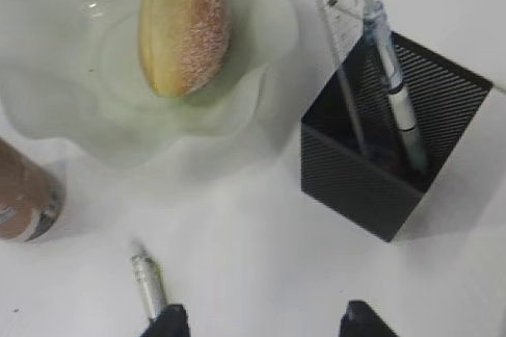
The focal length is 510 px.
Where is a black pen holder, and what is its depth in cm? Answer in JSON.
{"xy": [374, 188], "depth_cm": 27.2}
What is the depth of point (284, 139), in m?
0.370
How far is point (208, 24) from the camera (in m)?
0.336
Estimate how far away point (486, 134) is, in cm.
36.1
